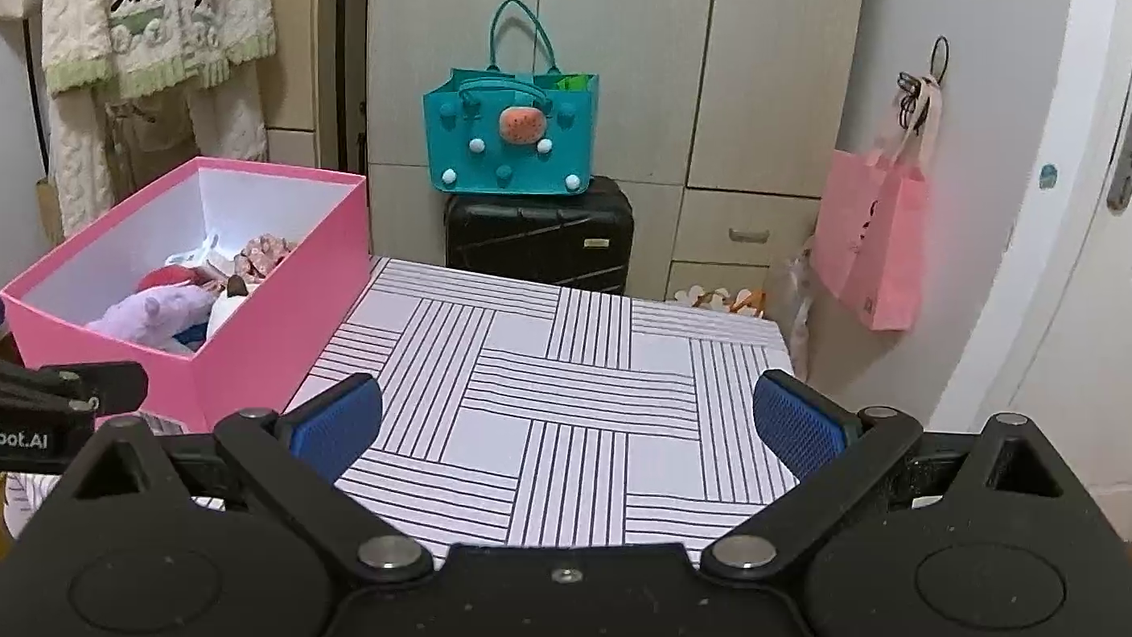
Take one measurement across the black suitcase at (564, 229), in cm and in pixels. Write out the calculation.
Real size ≈ 34.0 cm
Endpoints: (445, 215), (632, 238)
Apparent size = √((632 − 445)² + (238 − 215)²) = 188 px
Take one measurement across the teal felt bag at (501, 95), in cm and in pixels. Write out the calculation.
Real size ≈ 29.5 cm
Endpoints: (425, 94), (597, 97)
Apparent size = √((597 − 425)² + (97 − 94)²) = 172 px
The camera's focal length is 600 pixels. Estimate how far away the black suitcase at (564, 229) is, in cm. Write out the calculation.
Depth = focal length × real size ÷ apparent size = 600 × 34.0 ÷ 188 = 108.5 cm
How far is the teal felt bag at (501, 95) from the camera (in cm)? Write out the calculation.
Depth = focal length × real size ÷ apparent size = 600 × 29.5 ÷ 172 = 102.9 cm
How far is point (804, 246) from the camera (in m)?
1.30
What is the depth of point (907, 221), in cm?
83.3
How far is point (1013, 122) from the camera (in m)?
0.64
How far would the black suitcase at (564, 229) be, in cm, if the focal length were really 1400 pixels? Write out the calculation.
Depth = focal length × real size ÷ apparent size = 1400 × 34.0 ÷ 188 = 253.2 cm
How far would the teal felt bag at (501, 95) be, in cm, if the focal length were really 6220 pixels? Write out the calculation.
Depth = focal length × real size ÷ apparent size = 6220 × 29.5 ÷ 172 = 1066.8 cm
